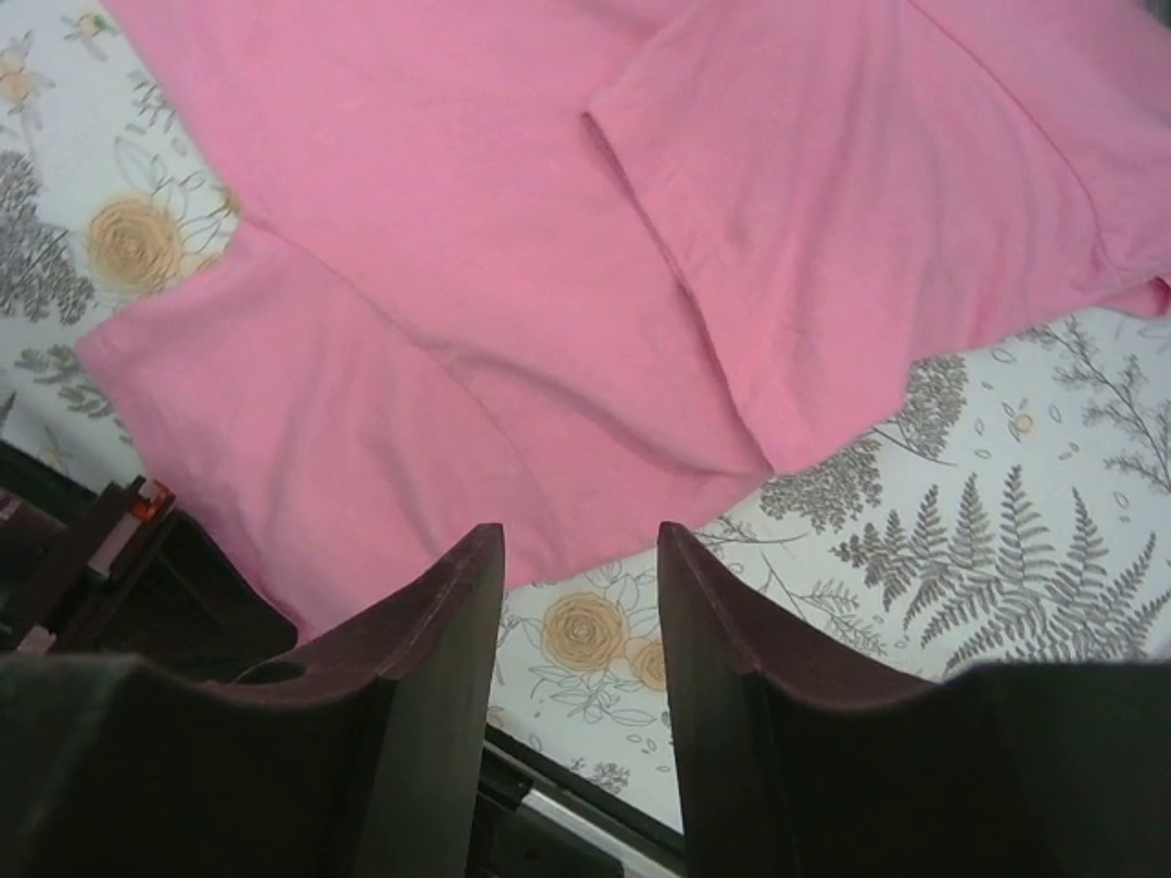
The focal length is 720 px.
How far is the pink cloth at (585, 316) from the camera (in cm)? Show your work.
Real size ≈ 40.4 cm
Endpoints: (119, 316), (1056, 316)
Size in pixels = 1056 − 119 = 937 px
Distance from the camera = focal length × real size / size in pixels = 720 × 40.4 / 937 = 31.0 cm
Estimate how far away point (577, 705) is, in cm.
34.1
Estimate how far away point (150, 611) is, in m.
0.268
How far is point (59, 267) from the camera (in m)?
0.308
